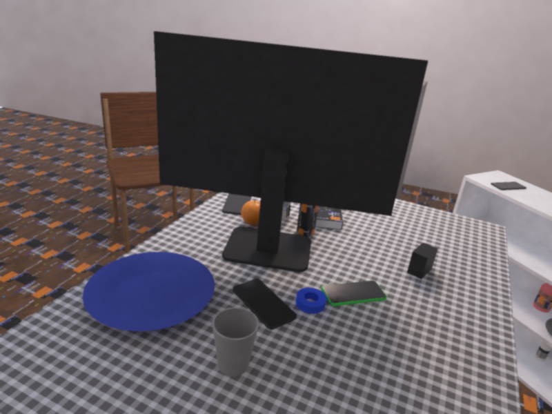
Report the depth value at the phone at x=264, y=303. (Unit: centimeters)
~90.2 cm

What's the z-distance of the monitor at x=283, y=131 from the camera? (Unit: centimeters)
~96.3 cm

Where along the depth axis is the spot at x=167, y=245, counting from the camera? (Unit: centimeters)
~108.8 cm

